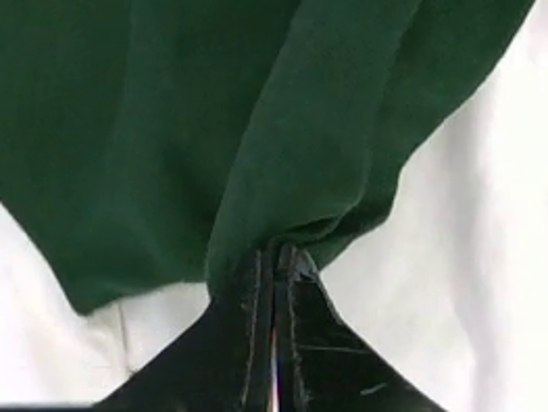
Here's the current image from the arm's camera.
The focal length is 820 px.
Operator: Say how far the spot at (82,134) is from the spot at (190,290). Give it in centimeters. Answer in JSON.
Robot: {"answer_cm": 5.7}
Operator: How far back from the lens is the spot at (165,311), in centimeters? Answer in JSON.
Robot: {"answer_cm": 24.9}
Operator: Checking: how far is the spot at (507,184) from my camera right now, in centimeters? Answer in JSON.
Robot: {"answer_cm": 23.1}
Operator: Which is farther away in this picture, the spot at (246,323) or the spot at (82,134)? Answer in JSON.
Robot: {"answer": "spot at (82,134)"}
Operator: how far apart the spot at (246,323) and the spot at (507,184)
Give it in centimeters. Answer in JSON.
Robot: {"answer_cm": 14.5}
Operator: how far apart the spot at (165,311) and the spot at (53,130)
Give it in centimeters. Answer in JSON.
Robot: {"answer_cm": 6.4}
